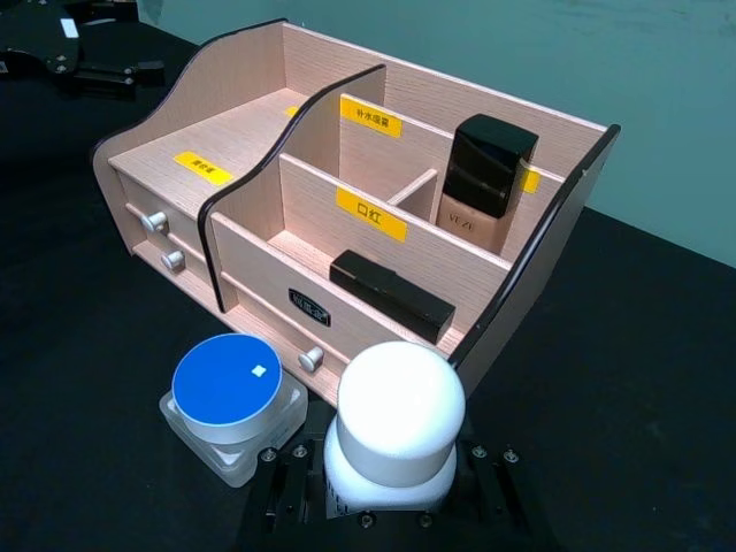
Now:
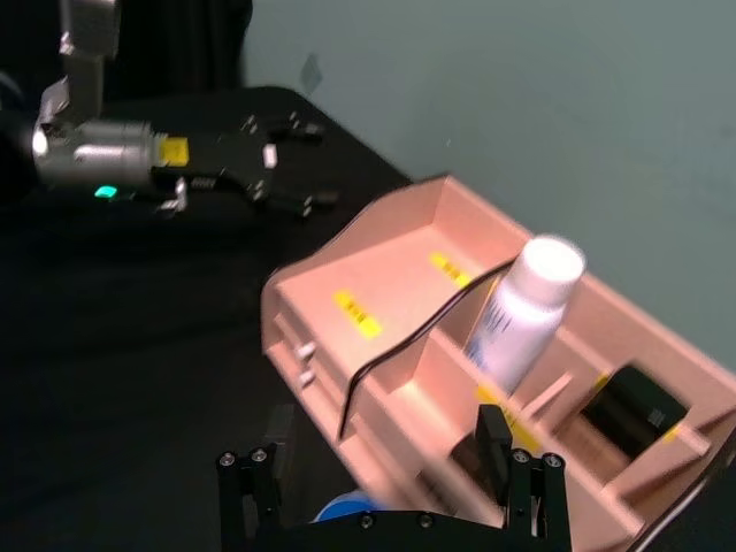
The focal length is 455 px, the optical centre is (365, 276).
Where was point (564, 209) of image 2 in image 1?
[424, 54]
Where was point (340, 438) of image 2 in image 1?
[222, 306]
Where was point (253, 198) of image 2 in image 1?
[57, 71]
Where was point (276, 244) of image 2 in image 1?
hidden
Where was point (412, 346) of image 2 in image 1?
[263, 174]
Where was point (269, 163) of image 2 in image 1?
[70, 37]
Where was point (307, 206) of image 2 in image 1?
[128, 75]
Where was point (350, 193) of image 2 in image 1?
hidden
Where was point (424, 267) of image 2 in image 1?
[279, 119]
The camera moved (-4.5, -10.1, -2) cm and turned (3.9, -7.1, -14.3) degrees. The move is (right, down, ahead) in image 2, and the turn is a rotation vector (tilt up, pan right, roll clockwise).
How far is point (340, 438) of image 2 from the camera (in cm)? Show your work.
Same point in image 1: (222, 306)
Lens distortion: small
Corrected for the turn = (222, 306) rotated by (-3.9, 7.1, 14.3) degrees = (274, 307)
Shift in y = 307 - 438 = -131 px
Pixels from centre = 307 - 276 = 31 px
Depth = (focal length * move down - pixels from centre * move ahead) / shift = (455 * (-10.1) - 31 * (-2)) / (-131) = (-4595.5 - (-62)) / (-131) = -4533.5 / (-131) = 34.6 cm
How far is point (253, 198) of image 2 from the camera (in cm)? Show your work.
Same point in image 1: (57, 71)
Lens distortion: small
Corrected for the turn = (57, 71) rotated by (-3.9, 7.1, 14.3) degrees = (190, 63)
Shift in y = 63 - 198 = -135 px
Pixels from centre = 63 - 276 = -213 px
Depth = (focal length * move down - pixels from centre * move ahead) / shift = (455 * (-10.1) - (-213) * (-2)) / (-135) = (-4595.5 - 426) / (-135) = -5021.5 / (-135) = 37.2 cm
